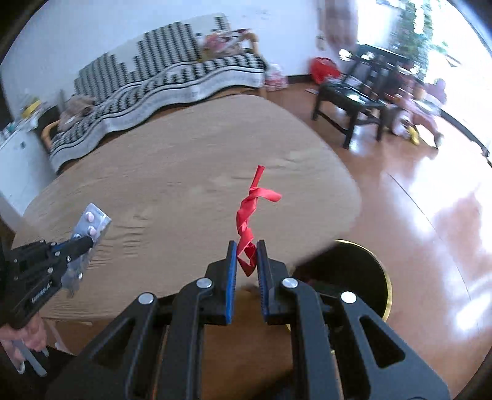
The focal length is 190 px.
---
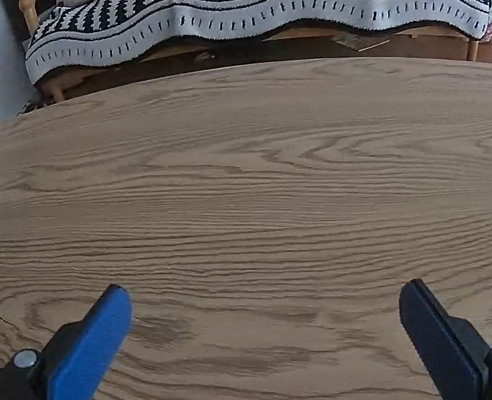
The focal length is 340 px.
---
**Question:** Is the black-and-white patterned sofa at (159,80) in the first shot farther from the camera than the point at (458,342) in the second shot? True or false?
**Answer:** true

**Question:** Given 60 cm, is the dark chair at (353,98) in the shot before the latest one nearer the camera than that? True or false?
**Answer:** false

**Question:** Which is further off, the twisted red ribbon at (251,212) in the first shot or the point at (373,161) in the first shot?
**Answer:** the point at (373,161) in the first shot

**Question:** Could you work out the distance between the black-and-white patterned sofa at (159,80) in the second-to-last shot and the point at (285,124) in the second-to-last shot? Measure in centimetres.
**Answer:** roughly 99.6 cm

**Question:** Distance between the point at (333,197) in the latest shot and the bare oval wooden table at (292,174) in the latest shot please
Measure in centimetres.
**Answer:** roughly 4.4 cm

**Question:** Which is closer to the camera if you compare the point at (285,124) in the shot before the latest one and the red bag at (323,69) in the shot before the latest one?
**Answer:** the point at (285,124) in the shot before the latest one

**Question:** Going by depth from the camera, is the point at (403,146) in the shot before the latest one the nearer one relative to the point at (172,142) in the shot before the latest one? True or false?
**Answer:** false

